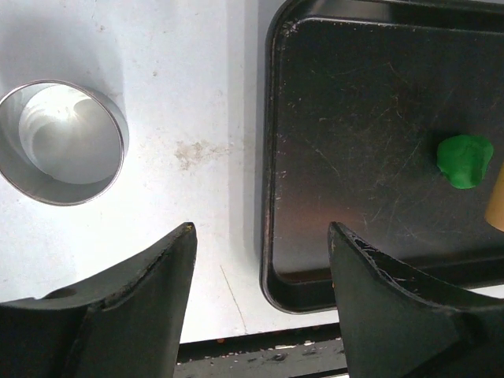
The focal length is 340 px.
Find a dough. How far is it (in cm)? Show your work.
Location: (465, 160)
Endpoints: (465, 134), (465, 189)
Size in pixels = 189 - 134 = 55 px
Real size ≈ 4.5 cm
Distance = focal length × real size / size in pixels = 340 × 4.5 / 55 = 27.8 cm
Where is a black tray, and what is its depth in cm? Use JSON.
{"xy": [341, 94], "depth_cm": 25.7}
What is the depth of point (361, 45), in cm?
24.9
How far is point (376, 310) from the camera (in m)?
0.086
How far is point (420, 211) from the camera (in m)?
0.310
